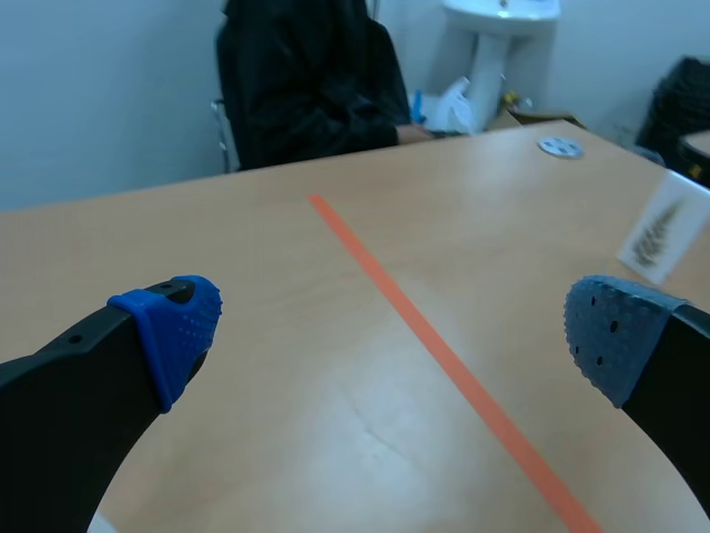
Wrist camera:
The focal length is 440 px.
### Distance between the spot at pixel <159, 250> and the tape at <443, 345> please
~0.315 metres

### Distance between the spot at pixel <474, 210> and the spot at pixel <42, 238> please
~0.510 metres

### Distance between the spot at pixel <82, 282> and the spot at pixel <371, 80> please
~0.728 metres

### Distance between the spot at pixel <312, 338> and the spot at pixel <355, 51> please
~0.676 metres

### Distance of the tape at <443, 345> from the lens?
~0.395 metres

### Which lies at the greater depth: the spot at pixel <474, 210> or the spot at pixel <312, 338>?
The spot at pixel <474, 210>

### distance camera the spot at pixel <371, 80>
~0.935 metres

